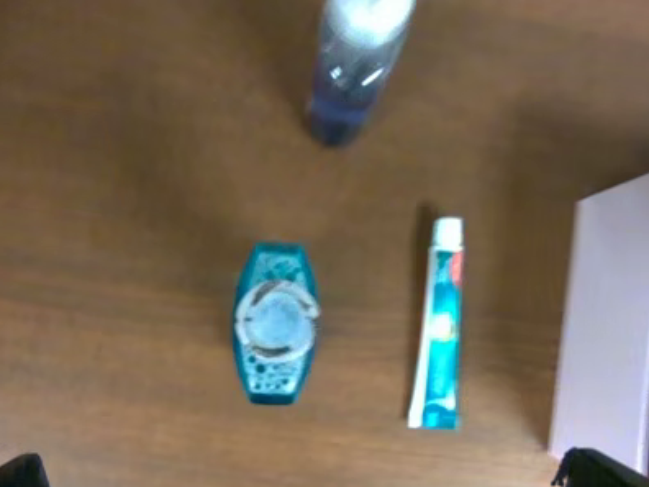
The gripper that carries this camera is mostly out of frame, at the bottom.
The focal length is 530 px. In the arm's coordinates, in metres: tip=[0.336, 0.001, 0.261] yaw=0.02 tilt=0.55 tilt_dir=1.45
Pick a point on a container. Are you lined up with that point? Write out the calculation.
Container: at (607, 325)
Where the gripper would land: (283, 396)
Offset right in the picture ~ 0.210 m
Offset up in the picture ~ 0.035 m
Picture right, in the arm's axes = (cos(yaw), sin(yaw)) = (cos(0.02), sin(0.02)) = (1.000, 0.020)
Picture up, in the arm's axes = (-sin(yaw), cos(yaw)) = (-0.020, 1.000)
Move = offset right * picture right + offset up * picture up = 0.210 * (1.000, 0.020) + 0.035 * (-0.020, 1.000) = (0.209, 0.039) m
Goal = tip + move = (0.336, 0.001) + (0.209, 0.039) = (0.545, 0.040) m
Distance to move = sqrt(0.209**2 + 0.039**2) = 0.213 m
Lined up (within 0.02 m)? 0.213 >= 0.02, so no
